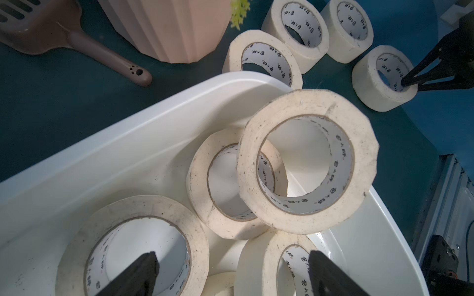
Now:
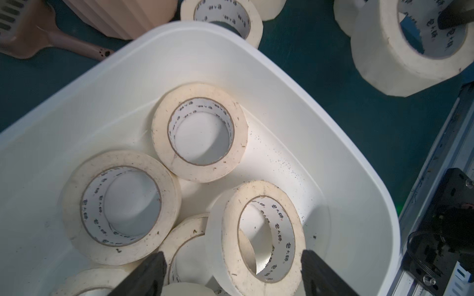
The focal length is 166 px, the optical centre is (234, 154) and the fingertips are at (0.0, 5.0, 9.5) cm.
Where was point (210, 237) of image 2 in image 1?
out of view
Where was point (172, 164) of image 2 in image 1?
[208, 217]
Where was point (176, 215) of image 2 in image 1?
[204, 283]
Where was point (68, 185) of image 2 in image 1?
[74, 239]
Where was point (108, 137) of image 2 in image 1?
[132, 175]
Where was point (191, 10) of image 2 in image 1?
[240, 52]
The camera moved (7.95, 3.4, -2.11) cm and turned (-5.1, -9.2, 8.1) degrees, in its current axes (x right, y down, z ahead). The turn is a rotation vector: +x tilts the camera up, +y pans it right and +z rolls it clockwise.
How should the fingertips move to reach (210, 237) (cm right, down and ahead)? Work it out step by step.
In image 1: out of view, so can't triangulate
Depth by eye ≈ 15.7 cm
Right of the camera ≈ -2.3 cm
Down from the camera ≈ 7.4 cm
From the fingertips = (right, down, depth) - fingertips = (-2.3, 7.4, 15.7) - (0.0, 5.0, 9.5) = (-2.3, 2.4, 6.2) cm
Would closing now pinch that exact spot? no
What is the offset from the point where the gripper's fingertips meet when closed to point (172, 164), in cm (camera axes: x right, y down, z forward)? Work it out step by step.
In image 1: (208, 217)
Lens distortion: small
Corrected for the turn = (208, 217) rotated by (5.1, 9.2, -8.1) degrees = (243, 201)
Parallax in x = 243 - 172 = 71 px
Pixels from centre = 243 - 234 = 9 px
Depth = (focal length × move right - pixels from centre × move ahead) / parallax = (166 × 7.95 - 9 × (-2.11)) / 71 = (1319.7 - (-18.99)) / 71 = 1338.69 / 71 = 18.9 cm
Right of the camera = (x - centre x) × depth / focal length = (172 - 234) × 18.9 / 166 = -7.1 cm
Down from the camera = (y - centre y) × depth / focal length = (164 - 154) × 18.9 / 166 = 1.1 cm
From the fingertips = (right, down, depth) - fingertips = (-7.1, 1.1, 18.9) - (0.0, 5.0, 9.5) = (-7.1, -3.9, 9.4) cm
Would closing now pinch that exact spot? no
